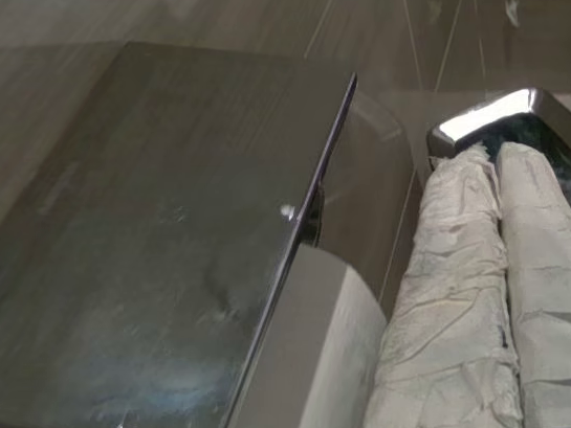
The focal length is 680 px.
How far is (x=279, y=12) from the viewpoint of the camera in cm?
43.7

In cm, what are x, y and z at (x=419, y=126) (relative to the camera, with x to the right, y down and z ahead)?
(15.6, -10.2, 77.9)

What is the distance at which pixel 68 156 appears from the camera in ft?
0.922

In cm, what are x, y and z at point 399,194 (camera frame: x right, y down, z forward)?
(12.4, -2.1, 72.7)

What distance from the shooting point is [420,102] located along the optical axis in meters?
0.769

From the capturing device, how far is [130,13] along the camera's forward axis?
1.025 feet

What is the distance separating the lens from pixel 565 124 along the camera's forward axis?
29.66 inches

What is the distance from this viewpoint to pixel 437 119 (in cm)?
85.0

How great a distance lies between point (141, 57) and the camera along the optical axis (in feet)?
1.016

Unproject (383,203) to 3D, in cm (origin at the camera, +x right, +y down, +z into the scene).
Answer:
(10.0, -1.0, 67.8)

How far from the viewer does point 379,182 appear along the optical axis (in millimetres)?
665

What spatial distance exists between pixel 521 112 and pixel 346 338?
0.562m

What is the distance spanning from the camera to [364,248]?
0.637 meters
